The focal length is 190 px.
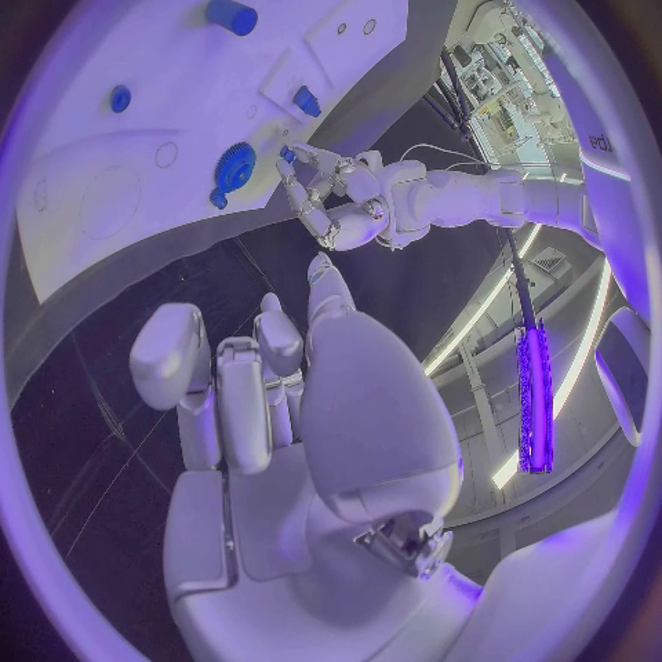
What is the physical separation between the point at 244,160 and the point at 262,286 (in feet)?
2.331

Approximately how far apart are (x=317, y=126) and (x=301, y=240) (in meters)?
0.529

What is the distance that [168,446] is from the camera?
46.3 cm

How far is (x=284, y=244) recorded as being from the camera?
78.8 cm

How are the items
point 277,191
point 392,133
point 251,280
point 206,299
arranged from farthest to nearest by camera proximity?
point 251,280 > point 206,299 > point 392,133 > point 277,191

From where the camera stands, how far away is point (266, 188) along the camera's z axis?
311mm

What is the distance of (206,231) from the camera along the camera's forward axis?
0.837 ft

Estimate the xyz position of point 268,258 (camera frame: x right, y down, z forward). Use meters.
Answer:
(-0.262, -0.269, 0.821)

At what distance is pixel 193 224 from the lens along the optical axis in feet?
0.705

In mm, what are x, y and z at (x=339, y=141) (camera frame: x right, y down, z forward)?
(38, -370, 364)

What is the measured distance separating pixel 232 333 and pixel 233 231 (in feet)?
1.599

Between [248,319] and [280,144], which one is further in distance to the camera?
[248,319]

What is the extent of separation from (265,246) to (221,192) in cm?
63.7

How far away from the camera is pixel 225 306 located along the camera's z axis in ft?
2.412

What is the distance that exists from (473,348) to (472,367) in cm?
46.3

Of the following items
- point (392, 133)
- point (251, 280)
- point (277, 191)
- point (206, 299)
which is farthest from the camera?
point (251, 280)

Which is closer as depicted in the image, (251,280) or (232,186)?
(232,186)

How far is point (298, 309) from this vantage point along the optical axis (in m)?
0.878

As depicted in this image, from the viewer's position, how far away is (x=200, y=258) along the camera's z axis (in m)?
0.652

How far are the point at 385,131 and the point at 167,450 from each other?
1.174 meters

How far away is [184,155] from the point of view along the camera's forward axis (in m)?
0.122

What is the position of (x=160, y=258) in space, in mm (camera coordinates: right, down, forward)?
(-234, -82, 197)
